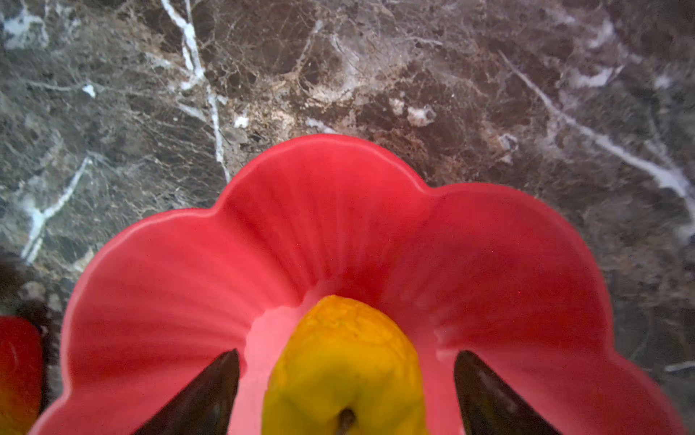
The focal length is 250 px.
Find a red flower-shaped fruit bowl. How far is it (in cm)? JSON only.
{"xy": [327, 219], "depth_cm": 12.3}
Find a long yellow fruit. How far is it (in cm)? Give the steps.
Location: (346, 364)
Edge pixels: (275, 365), (418, 365)
Apparent size = 418 − 275 = 143 px
Real size ≈ 5.0 cm
Distance from the camera = focal length × real size / apparent size = 250 × 5.0 / 143 = 8.7 cm
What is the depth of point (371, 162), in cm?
10.0
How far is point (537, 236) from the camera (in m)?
0.095
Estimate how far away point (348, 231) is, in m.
0.125
